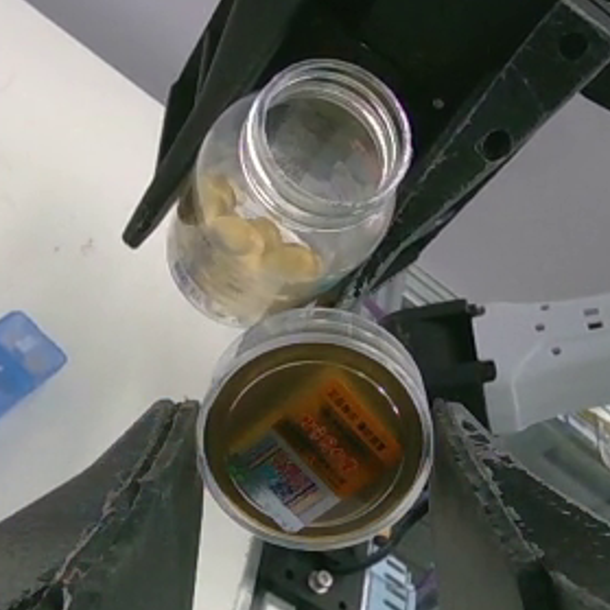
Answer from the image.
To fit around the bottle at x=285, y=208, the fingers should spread 47 millimetres.
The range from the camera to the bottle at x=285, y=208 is 191 millimetres.
